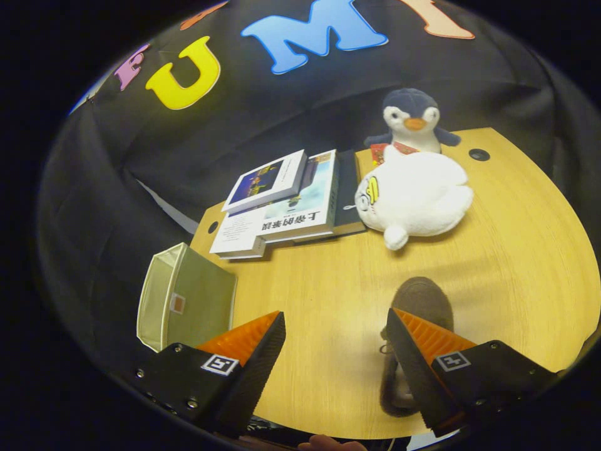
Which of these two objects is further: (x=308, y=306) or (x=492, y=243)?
(x=308, y=306)

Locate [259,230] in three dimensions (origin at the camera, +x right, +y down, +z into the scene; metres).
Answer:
(-0.088, 0.012, 0.433)

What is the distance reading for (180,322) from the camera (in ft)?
0.98

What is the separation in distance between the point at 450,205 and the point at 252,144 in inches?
24.91

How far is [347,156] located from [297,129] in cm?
20.6

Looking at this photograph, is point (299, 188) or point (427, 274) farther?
point (299, 188)

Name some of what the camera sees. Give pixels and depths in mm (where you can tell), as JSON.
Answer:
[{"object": "wooden table", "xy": [512, 275]}, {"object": "pale green fabric storage box", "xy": [186, 297], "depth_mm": 339}, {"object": "white plush toy", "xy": [415, 197], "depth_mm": 248}, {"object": "penguin plush", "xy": [412, 122], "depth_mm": 250}, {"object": "dark brown shoe", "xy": [424, 300]}]

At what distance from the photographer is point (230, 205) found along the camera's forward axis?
1.742 ft

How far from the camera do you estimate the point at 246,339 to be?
0.332 feet

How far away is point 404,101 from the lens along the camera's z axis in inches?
9.20

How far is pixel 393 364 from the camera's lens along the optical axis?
0.20 metres

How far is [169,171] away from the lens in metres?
0.80

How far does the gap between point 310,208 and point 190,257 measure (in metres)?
0.28

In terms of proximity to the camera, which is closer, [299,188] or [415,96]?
[415,96]

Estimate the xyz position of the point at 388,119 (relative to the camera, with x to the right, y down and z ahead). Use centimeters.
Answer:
(13.8, -20.8, 28.2)

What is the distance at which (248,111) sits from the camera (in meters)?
0.55

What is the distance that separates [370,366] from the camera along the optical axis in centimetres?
22.1

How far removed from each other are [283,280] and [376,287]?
7.58 inches
